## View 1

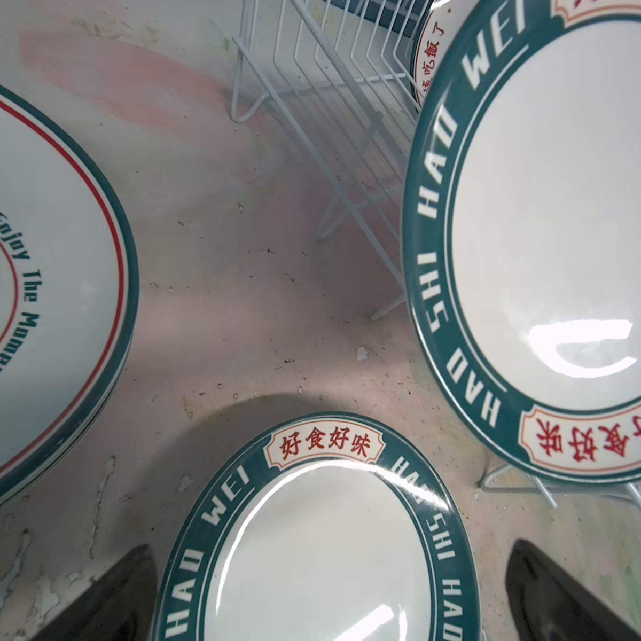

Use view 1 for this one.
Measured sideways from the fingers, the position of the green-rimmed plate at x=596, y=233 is one hundred seven millimetres to the right.
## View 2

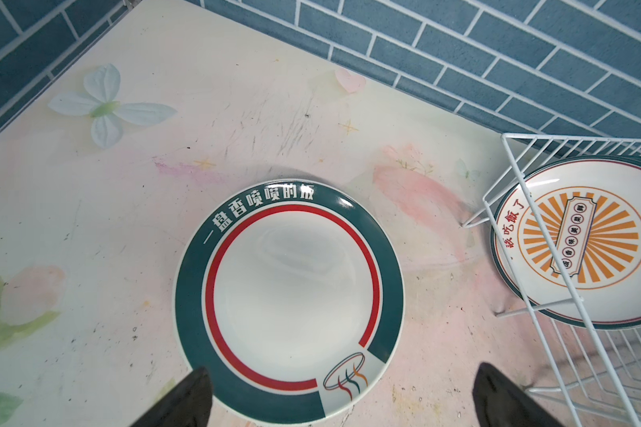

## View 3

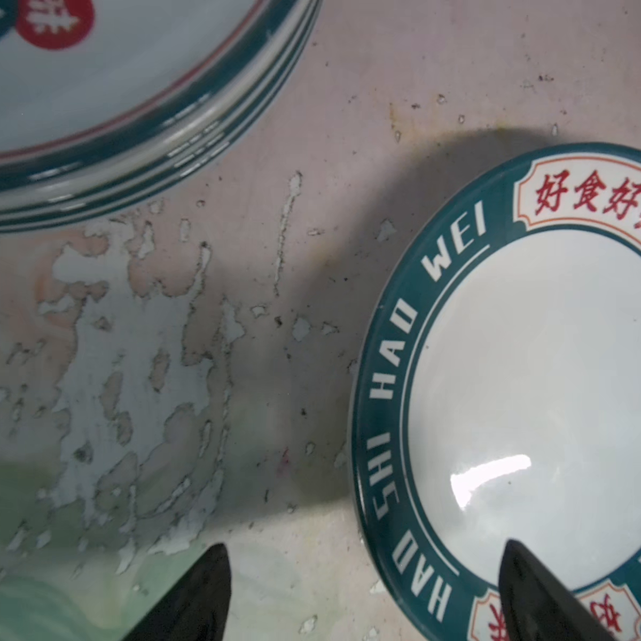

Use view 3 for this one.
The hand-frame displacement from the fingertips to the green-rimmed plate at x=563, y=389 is eighty-nine millimetres to the right, four millimetres up and sixty-nine millimetres forward.
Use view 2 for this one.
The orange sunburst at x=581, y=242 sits three hundred fifty-four millimetres from the gripper's fingertips.
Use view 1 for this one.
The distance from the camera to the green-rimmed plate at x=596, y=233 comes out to one hundred forty-one millimetres.
